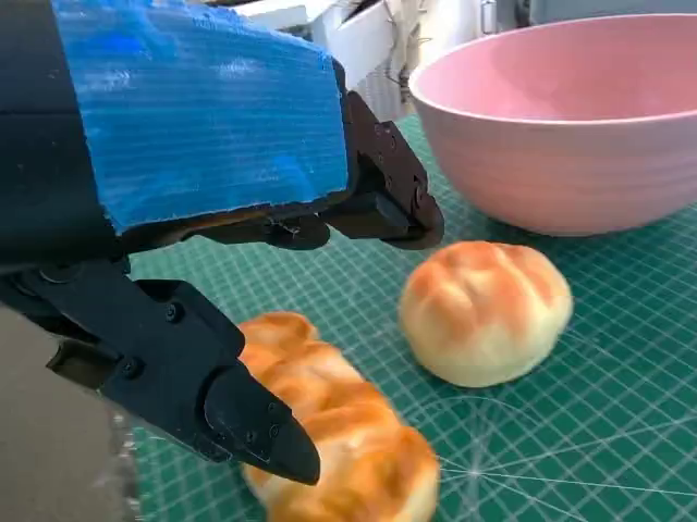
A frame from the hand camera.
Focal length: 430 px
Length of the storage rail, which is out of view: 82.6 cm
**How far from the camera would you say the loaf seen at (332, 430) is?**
About 144 millimetres

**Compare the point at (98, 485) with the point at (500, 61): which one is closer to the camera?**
The point at (98, 485)

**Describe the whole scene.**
A black gripper with blue tape on it reaches in from the left over a green cutting mat marked with a white grid. Two pieces of what looks like bread, one round and one longer, lie on the mat. A pink bowl stands behind them on the right, with some pale, cluttered items in the background.

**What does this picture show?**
A black robotic gripper is held over a green gridded mat with two bread-like items and a pink bowl on it.

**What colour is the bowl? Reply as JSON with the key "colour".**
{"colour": "pink"}

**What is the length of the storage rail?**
The storage rail is 82.6 cm long.

